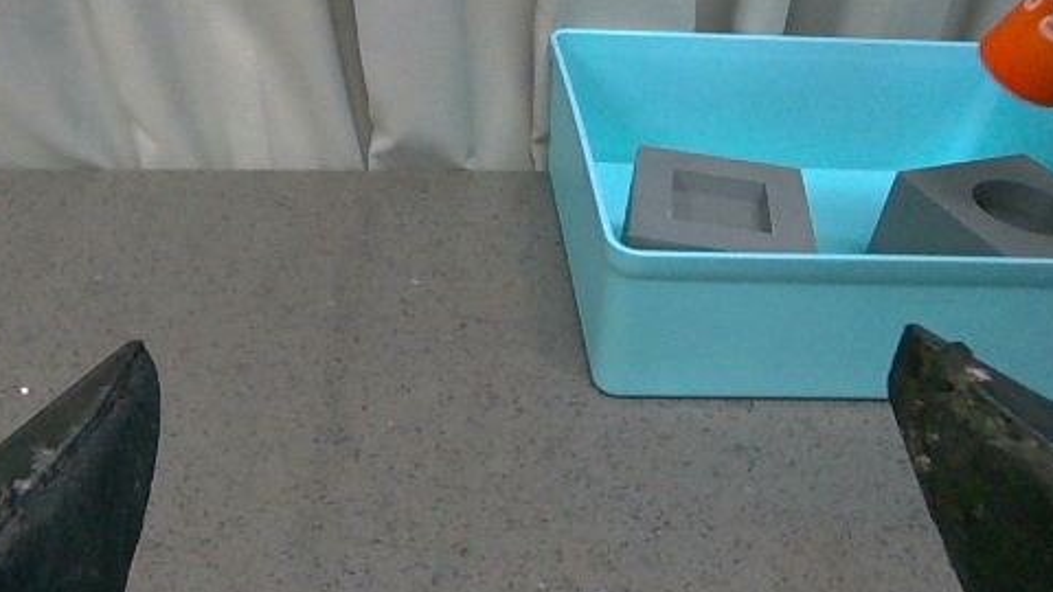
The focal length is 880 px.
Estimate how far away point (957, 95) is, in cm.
60.7
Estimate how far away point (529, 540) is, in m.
0.382
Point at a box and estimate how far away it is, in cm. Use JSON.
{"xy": [722, 303], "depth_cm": 40.3}
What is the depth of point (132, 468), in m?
0.090
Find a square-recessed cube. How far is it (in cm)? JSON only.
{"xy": [692, 200], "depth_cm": 47.4}
